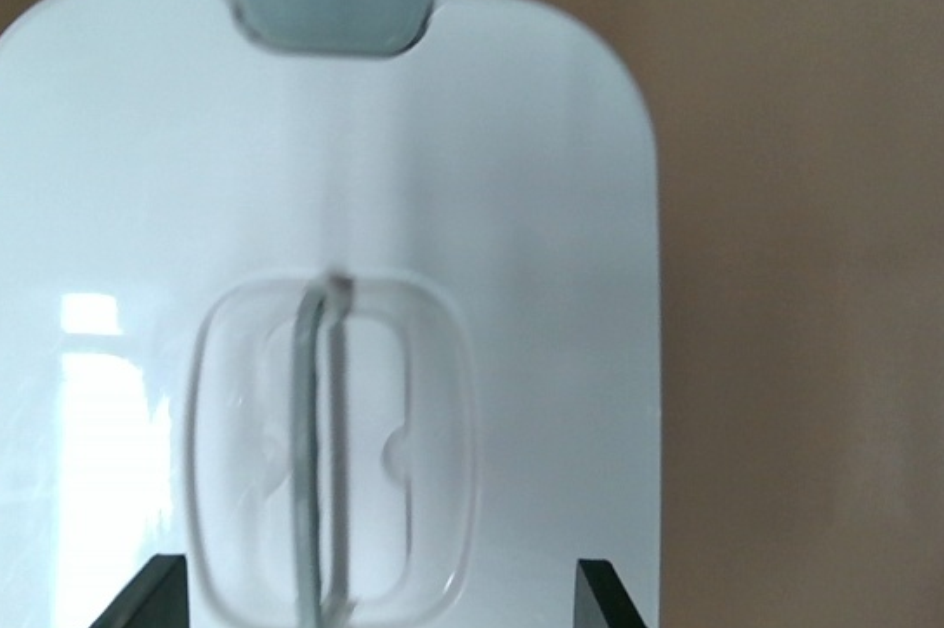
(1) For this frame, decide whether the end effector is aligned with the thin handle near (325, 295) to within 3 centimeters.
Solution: No.
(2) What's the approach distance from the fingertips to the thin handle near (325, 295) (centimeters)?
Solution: About 5.4 centimeters along the axis.
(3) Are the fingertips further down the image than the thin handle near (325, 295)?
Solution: Yes.
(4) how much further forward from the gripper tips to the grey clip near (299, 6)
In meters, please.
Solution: Looks like 0.057 meters.
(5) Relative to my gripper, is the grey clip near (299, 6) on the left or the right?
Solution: For the grey clip near (299, 6), it's left.
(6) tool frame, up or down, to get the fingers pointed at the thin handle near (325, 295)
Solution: It's up in the gripper's frame.
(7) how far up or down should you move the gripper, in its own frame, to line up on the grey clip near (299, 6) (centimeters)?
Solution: Go 15.6 centimeters up.
